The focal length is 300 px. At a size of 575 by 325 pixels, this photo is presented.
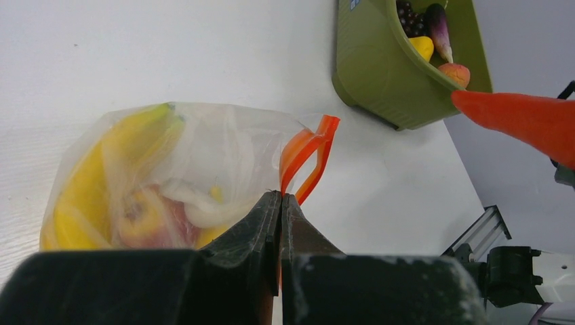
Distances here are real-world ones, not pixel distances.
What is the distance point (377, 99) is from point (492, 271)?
13.86 inches

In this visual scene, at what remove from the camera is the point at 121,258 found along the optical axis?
0.03m

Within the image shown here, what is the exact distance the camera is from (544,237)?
2.322ft

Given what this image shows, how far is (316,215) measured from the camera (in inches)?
17.52

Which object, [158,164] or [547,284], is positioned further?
[547,284]

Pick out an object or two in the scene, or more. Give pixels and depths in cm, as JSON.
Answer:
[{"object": "yellow banana", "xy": [102, 169], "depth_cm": 29.8}, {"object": "red-pink fruit", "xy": [146, 217], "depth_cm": 30.0}, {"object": "eggplant", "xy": [439, 28], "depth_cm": 63.6}]

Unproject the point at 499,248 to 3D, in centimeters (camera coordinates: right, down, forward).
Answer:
(35.5, 14.2, 49.6)

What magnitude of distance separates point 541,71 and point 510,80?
0.06m

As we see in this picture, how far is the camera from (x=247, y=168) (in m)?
0.38

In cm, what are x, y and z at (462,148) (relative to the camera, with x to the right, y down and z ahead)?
(46.5, -4.7, 79.5)

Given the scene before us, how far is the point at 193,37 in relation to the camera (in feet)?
1.39

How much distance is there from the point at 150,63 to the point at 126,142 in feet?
0.39

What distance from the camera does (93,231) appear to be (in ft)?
0.91

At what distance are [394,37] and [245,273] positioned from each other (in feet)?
1.46

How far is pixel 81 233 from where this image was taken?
270 mm

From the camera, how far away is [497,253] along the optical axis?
1.621 ft

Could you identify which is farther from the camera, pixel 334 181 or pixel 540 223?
pixel 540 223

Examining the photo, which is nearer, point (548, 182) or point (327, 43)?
point (327, 43)
